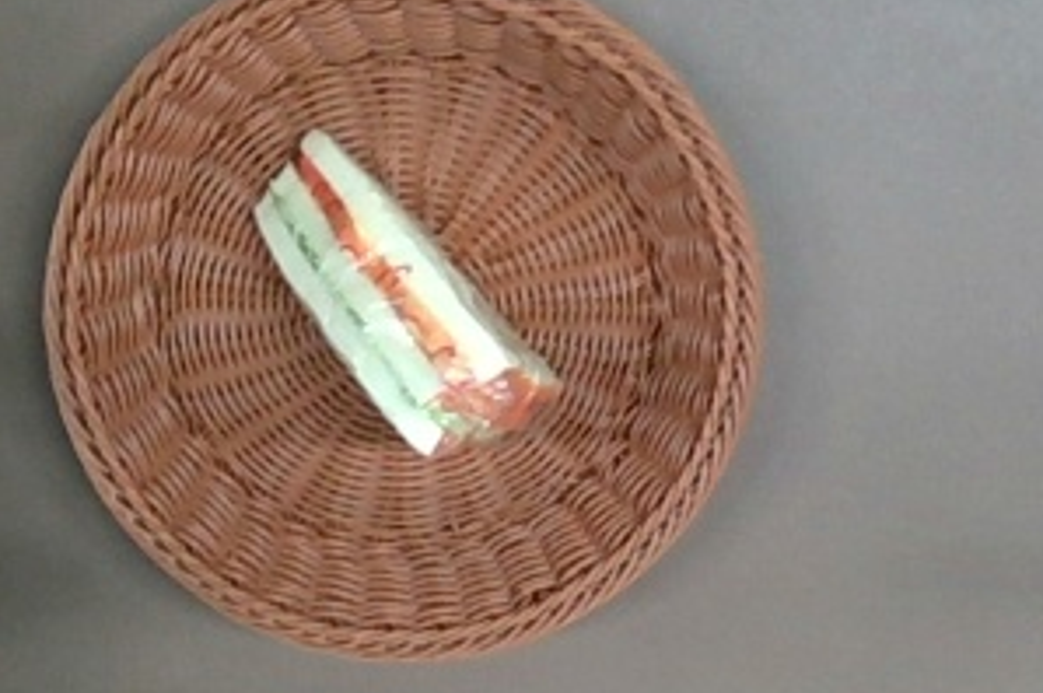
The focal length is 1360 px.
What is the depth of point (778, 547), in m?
0.647
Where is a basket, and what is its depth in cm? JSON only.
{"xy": [537, 138], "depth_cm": 58.7}
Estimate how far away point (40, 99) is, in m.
0.583
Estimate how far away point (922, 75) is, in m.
0.598
